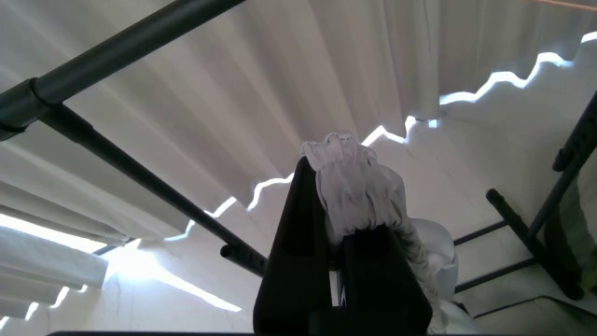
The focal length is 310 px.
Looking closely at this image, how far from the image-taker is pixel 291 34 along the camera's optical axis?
3.202ft

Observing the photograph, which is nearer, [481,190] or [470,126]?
[481,190]

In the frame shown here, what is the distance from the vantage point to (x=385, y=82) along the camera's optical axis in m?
1.194

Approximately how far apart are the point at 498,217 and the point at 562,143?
0.399 metres

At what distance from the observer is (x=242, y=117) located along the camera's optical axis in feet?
3.884

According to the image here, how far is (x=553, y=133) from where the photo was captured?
118.2 cm

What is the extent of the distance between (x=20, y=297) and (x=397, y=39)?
212.3 cm

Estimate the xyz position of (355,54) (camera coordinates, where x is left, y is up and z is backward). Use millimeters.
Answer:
(-216, 418, -1096)

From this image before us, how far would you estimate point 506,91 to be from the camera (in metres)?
1.348

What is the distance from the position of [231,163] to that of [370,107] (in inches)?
26.31

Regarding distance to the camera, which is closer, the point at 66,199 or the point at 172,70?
the point at 172,70

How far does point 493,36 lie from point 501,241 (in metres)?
0.784

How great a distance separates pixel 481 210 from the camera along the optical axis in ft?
3.708

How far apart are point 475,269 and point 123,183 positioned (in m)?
1.397

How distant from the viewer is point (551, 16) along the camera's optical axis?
3.820 ft

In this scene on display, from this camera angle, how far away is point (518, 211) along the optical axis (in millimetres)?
1080

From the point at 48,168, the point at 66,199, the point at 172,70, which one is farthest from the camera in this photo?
the point at 66,199

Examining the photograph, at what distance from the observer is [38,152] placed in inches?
40.97

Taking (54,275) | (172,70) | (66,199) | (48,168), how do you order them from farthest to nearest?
(54,275) > (66,199) > (48,168) > (172,70)

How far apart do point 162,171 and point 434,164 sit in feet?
3.821

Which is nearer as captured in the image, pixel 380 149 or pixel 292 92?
pixel 292 92

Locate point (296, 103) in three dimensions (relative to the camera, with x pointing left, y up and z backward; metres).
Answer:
(0.001, 0.262, -1.192)

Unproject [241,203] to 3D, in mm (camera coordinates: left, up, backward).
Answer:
(276, -171, -1521)
